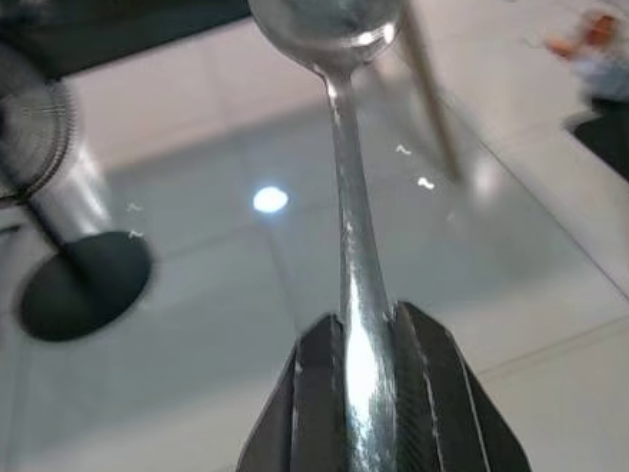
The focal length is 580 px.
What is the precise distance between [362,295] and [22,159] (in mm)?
1041

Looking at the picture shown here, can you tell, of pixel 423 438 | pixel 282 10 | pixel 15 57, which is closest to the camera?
pixel 423 438

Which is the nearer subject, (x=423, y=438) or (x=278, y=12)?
(x=423, y=438)

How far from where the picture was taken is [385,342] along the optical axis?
0.287 feet

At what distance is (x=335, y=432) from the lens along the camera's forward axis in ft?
0.23

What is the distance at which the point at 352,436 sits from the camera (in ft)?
0.24

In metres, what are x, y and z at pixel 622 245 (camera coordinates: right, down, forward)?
(0.551, 0.016, 1.024)

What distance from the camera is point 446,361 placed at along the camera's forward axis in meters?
0.08

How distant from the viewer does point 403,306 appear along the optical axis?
94 millimetres

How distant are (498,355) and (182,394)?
1.722 ft

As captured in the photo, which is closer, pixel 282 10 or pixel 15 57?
pixel 282 10

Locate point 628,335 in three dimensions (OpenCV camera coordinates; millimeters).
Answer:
(493, 156, 896)

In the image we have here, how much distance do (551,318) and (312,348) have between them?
0.95 metres

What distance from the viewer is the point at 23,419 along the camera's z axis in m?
1.01

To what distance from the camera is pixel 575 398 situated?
841 mm

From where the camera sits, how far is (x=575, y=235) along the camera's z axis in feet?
3.48

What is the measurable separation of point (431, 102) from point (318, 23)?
1040mm

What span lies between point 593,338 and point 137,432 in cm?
74.9

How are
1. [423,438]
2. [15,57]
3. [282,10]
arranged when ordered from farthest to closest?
[15,57]
[282,10]
[423,438]

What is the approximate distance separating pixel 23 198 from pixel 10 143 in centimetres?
9.4

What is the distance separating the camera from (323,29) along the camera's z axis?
0.13m

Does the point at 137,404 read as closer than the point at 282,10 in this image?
No

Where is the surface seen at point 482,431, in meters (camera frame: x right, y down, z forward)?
(0.022, 0.025, 0.074)
